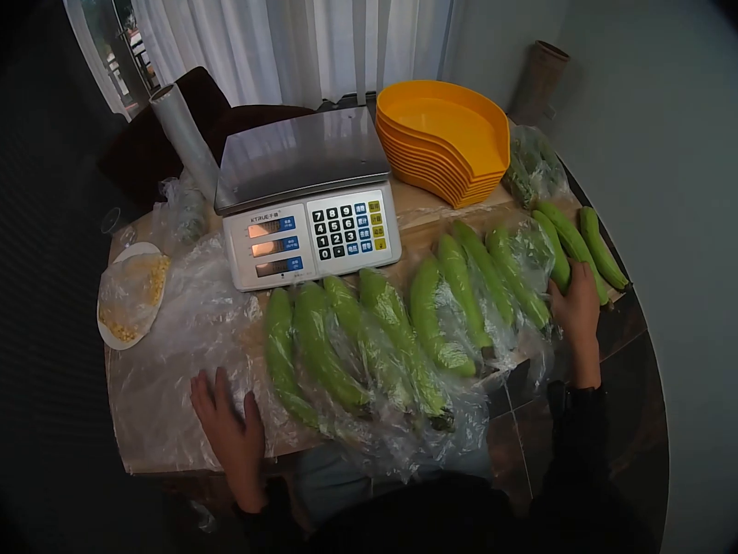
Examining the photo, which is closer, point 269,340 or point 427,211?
point 269,340

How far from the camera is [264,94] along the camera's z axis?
1.550 metres

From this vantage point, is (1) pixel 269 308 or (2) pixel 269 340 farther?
(1) pixel 269 308

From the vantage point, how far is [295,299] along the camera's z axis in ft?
1.411

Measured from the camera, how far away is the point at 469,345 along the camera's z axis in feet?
1.249

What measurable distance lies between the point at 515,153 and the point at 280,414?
0.700m

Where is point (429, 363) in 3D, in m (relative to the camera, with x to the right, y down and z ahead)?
(0.084, 0.120, 0.378)

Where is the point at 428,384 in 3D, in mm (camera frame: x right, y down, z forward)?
(80, 145, 360)

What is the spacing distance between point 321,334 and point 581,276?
1.418 ft

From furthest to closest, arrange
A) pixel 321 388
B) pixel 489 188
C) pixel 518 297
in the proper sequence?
pixel 489 188 > pixel 518 297 > pixel 321 388

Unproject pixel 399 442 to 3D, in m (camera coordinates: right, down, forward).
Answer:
(0.039, 0.224, 0.336)

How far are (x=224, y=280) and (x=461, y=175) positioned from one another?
44.9 centimetres

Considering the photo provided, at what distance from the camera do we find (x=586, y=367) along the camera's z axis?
335mm

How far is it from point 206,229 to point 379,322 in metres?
0.393

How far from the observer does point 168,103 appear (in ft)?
0.959

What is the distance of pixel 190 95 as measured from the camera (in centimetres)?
118.5

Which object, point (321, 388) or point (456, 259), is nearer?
point (321, 388)

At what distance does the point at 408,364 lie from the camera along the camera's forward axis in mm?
370

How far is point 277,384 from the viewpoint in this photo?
1.221 ft

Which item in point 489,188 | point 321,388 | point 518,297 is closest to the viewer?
point 321,388

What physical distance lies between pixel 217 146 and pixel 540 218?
59.99 inches

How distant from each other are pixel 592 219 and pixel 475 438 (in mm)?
525

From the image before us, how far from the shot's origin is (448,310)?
0.399 metres
